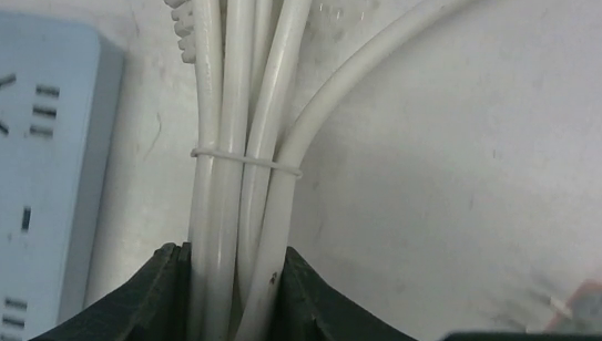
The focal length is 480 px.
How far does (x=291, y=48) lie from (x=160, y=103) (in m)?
0.067

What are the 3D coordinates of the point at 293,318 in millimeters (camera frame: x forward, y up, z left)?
(86, -27, 2)

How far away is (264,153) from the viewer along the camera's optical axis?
12.4 cm

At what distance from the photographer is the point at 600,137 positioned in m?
0.178

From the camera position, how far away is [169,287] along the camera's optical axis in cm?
10.1

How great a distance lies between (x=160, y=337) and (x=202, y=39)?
0.251 ft

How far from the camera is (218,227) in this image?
0.119m

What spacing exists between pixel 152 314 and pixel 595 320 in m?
0.150

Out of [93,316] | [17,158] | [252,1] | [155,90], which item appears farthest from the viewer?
[155,90]

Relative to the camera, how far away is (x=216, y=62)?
0.407 feet

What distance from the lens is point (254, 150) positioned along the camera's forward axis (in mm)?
123

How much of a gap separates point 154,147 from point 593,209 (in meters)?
0.155

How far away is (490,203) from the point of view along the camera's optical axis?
17.8 cm

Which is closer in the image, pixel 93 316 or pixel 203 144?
pixel 93 316

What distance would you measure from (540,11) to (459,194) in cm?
6.6

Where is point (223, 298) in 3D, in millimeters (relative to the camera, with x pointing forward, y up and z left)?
(118, -32, 19)

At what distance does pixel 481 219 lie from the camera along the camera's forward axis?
0.178 meters

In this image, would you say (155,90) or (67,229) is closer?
(67,229)

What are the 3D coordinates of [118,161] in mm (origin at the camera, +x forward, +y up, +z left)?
(171, 4, 67)

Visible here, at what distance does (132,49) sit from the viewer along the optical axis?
0.169 metres

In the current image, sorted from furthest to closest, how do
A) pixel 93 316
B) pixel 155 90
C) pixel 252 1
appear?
pixel 155 90 → pixel 252 1 → pixel 93 316

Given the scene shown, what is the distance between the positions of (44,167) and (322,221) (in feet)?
0.314
